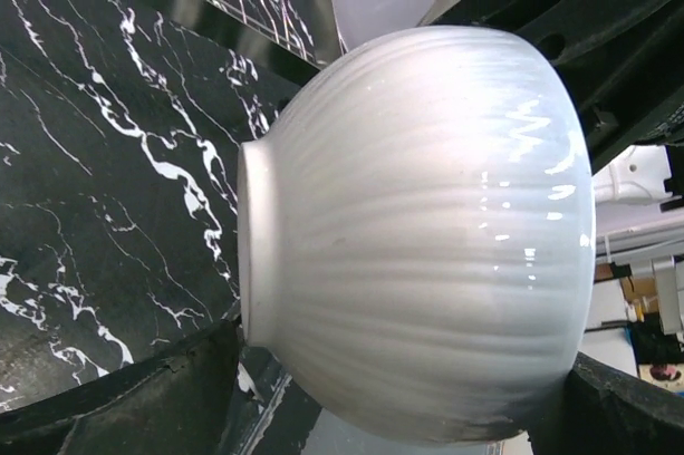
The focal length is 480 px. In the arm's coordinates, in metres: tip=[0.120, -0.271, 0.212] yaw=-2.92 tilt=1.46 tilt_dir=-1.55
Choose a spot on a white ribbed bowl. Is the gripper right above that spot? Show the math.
White ribbed bowl: pixel (417, 190)
Where the gripper would land: (25, 395)
Gap right in the image ≈ -0.053 m, ignoring height (the point only appears right of the landing spot because of the viewpoint)
Gap up in the image ≈ 0.005 m
Image right, in the arm's axes = (cos(yaw), sin(yaw)) = (cos(-2.92), sin(-2.92)) = (-0.976, -0.220)
Image up, in the arm's axes = (-sin(yaw), cos(yaw)) = (0.220, -0.976)
Move = gap right × image right + gap up × image up = -0.053 × (-0.976, -0.220) + 0.005 × (0.220, -0.976) = (0.053, 0.007) m
Goal = tip + move = (0.120, -0.271) + (0.053, 0.007) = (0.173, -0.264) m
Length of the move = √(0.053² + 0.007²) = 0.053 m
Lined up (within 0.02 m)? 0.053 ≥ 0.02, so no
